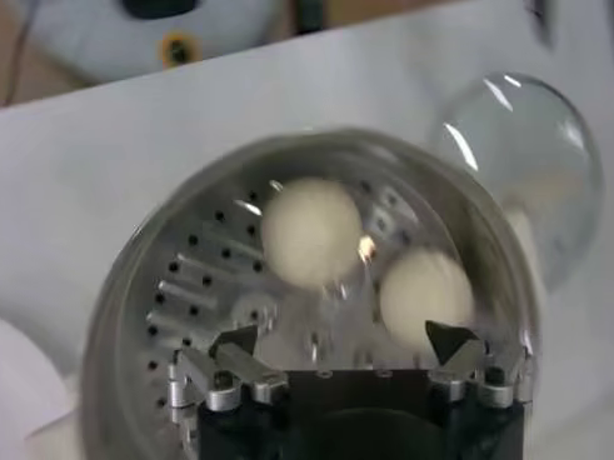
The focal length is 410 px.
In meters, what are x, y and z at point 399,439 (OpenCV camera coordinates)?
(0.029, 0.066, 0.126)

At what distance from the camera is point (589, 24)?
1.821 ft

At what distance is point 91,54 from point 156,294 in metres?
0.769

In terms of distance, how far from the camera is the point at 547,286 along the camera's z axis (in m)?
0.544

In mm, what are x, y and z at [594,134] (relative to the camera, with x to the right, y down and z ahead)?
(403, -134, 556)

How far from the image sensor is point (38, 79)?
1.029 metres

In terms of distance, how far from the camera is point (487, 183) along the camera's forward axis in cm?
51.6

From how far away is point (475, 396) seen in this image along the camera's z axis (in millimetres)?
149

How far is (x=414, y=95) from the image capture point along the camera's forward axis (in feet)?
1.608

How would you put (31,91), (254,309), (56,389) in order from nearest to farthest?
1. (254,309)
2. (56,389)
3. (31,91)

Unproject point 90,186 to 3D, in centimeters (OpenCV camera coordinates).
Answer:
(-21.0, -4.2, 41.0)

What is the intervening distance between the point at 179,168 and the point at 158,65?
1.874ft

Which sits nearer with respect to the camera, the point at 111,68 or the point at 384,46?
the point at 384,46

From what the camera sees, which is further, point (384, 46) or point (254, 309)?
point (384, 46)

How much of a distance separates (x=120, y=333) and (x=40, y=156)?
222mm

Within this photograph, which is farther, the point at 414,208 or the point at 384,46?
the point at 384,46

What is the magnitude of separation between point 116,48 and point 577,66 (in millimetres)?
832

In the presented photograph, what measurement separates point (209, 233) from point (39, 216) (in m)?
0.212

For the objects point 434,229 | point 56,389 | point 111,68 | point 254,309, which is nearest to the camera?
point 254,309

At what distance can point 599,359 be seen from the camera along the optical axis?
583mm

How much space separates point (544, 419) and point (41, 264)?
2.164 feet

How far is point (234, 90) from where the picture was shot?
44.3 centimetres

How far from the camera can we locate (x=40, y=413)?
387 millimetres
